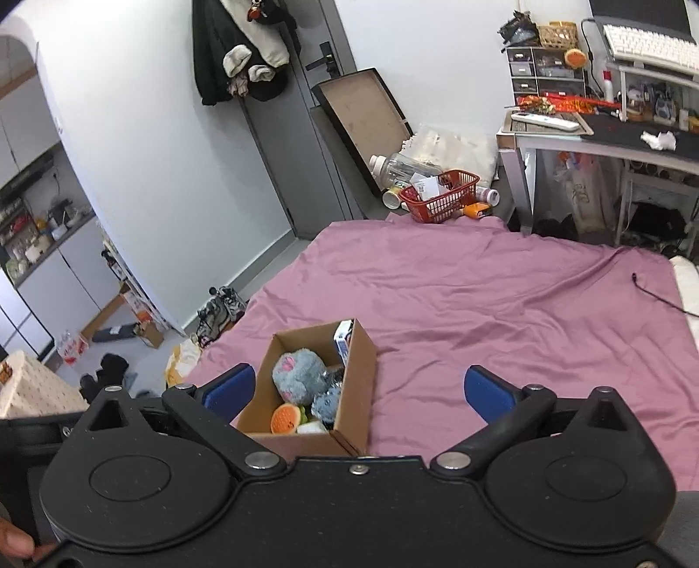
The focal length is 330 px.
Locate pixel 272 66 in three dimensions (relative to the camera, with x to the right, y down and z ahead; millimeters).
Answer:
(-348, -890, 1067)

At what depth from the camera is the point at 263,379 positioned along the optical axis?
461mm

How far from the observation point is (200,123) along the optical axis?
1.33m

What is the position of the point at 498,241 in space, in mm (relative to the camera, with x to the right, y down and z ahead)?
(295, -97, 642)

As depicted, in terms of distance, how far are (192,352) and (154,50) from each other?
140.9cm

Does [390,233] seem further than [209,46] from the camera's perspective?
No

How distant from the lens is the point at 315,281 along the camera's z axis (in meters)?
0.74

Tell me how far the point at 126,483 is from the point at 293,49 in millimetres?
1513

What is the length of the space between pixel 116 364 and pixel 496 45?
2.21 metres

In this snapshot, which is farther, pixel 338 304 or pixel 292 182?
pixel 292 182

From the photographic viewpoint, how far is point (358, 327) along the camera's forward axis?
0.47 metres

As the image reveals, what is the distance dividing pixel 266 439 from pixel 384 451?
0.500ft

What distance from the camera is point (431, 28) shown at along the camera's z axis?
804 millimetres

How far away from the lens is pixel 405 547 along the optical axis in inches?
1.42

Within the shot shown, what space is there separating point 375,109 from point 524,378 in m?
1.00

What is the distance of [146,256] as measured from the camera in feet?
4.22

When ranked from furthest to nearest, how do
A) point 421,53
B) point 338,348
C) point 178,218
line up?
point 178,218 → point 421,53 → point 338,348

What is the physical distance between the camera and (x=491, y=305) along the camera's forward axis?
51.9 cm

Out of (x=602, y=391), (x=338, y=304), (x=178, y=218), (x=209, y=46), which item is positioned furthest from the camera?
(x=178, y=218)

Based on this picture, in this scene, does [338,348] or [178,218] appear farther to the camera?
[178,218]

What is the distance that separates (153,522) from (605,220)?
3.547 ft

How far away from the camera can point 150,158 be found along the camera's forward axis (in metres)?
1.19

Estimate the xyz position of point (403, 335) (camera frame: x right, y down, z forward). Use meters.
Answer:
(0.072, 0.078, 0.525)
